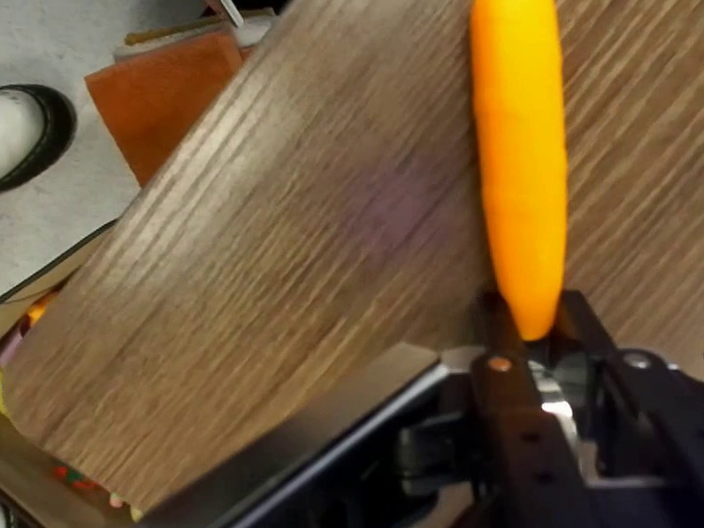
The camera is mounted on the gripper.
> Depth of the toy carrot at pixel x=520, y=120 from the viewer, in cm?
About 15.0 cm from the camera.
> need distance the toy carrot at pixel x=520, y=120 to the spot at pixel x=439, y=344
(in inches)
Approximately 2.5 in.
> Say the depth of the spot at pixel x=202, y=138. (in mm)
It's about 164 mm away.
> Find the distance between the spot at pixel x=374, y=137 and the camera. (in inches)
6.4 in from the camera.
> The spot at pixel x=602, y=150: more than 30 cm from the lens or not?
No.
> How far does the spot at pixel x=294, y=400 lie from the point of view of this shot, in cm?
Approximately 17.5 cm.
